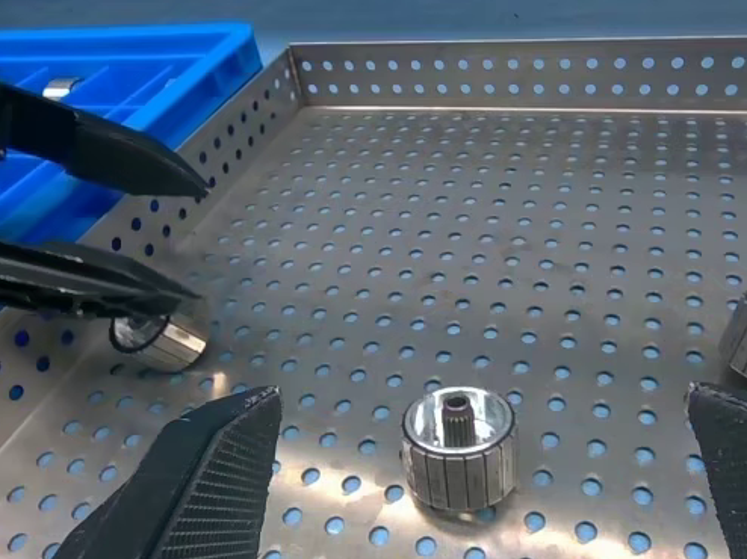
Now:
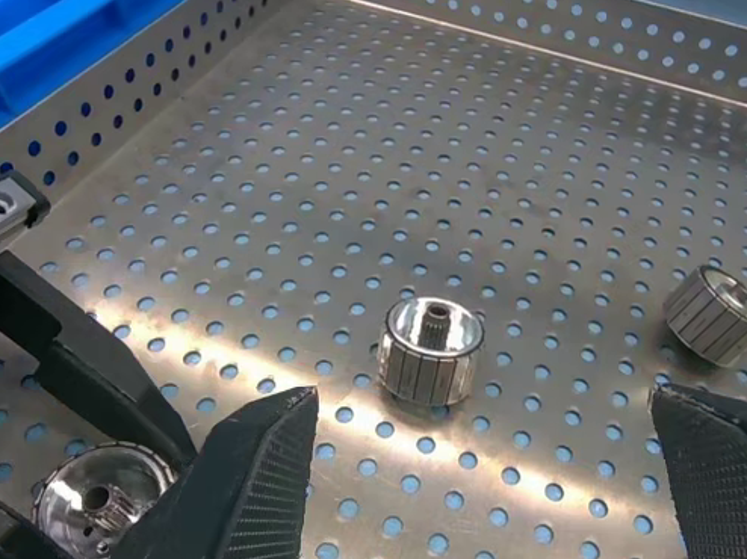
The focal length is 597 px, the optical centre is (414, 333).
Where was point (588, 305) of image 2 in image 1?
[637, 361]
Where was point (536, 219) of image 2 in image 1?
[561, 278]
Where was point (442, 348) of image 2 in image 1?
[470, 442]
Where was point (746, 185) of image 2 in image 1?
out of view
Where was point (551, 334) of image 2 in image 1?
[599, 401]
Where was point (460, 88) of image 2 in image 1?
[462, 164]
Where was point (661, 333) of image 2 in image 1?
[727, 375]
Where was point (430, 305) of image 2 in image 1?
[446, 398]
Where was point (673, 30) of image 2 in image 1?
[670, 58]
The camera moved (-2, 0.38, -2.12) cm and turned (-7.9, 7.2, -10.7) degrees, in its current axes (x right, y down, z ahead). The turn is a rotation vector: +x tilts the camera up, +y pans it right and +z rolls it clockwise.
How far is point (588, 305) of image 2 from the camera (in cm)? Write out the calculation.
Match in image 1: (637, 361)
Lens distortion: small
Corrected for the turn = (637, 361) rotated by (7.9, -7.2, 10.7) degrees = (554, 312)
Shift in x = 554 - 588 = -34 px
Pixels from centre = 554 - 414 = 140 px
Depth = (focal length × move right - pixels from centre × move ahead) / shift = (597 × (-2) - 140 × (-2.12)) / (-34) = (-1194 - (-296.8)) / (-34) = -897.2 / (-34) = 26.4 cm
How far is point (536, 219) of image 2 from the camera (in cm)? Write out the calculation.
Match in image 1: (561, 278)
Lens distortion: small
Corrected for the turn = (561, 278) rotated by (7.9, -7.2, 10.7) degrees = (501, 218)
Shift in x = 501 - 536 = -35 px
Pixels from centre = 501 - 414 = 87 px
Depth = (focal length × move right - pixels from centre × move ahead) / shift = (597 × (-2) - 87 × (-2.12)) / (-35) = (-1194 - (-184.44)) / (-35) = -1009.56 / (-35) = 28.8 cm
